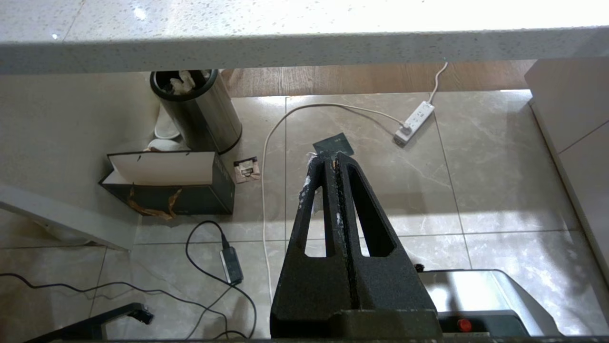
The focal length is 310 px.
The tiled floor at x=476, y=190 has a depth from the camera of 111 centimeters.
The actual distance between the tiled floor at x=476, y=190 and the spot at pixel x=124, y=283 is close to 124 centimeters.
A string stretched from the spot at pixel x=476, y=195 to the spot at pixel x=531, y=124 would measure 42 centimeters.
